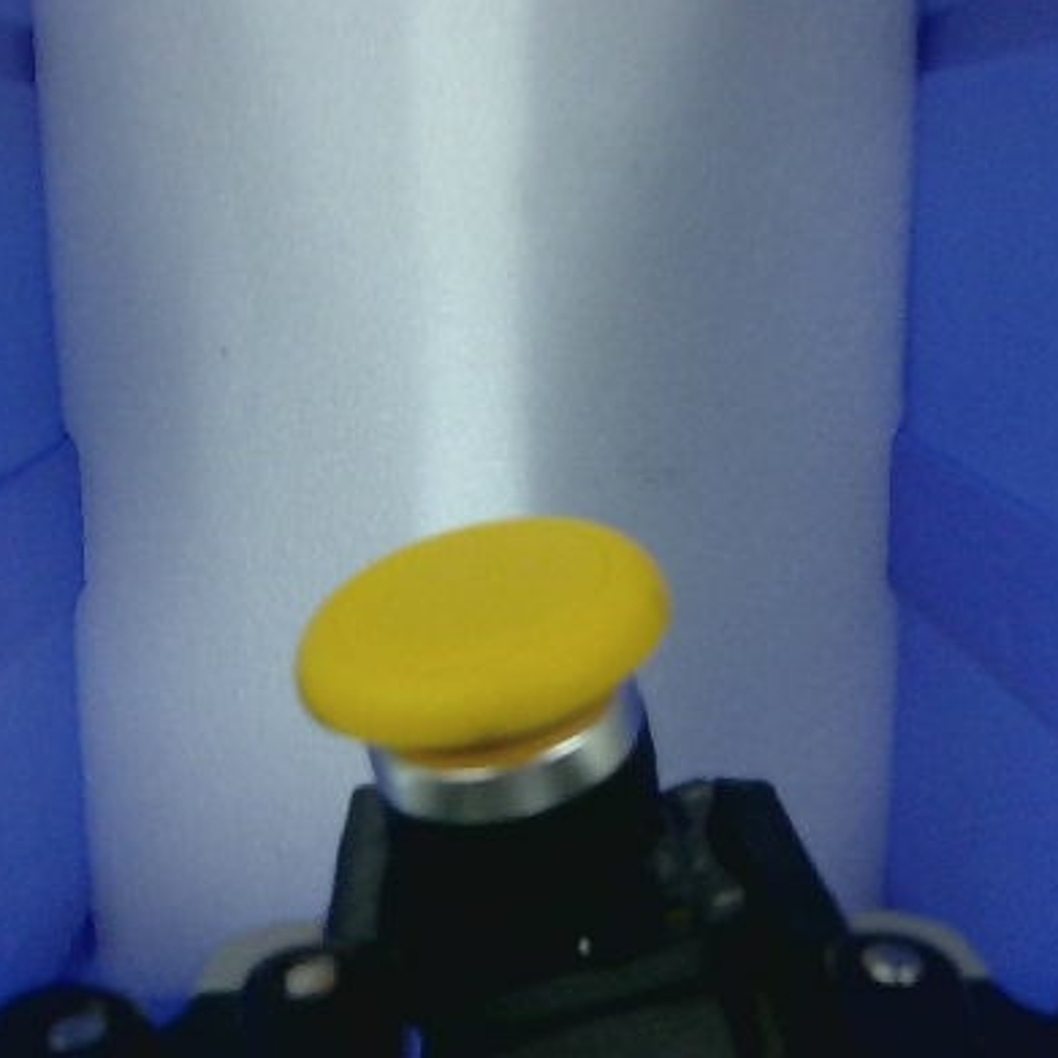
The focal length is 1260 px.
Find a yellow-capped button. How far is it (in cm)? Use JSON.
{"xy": [484, 625], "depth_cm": 13.3}
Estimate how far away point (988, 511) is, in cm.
22.0
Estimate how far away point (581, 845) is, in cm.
13.0
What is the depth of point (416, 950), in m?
0.128
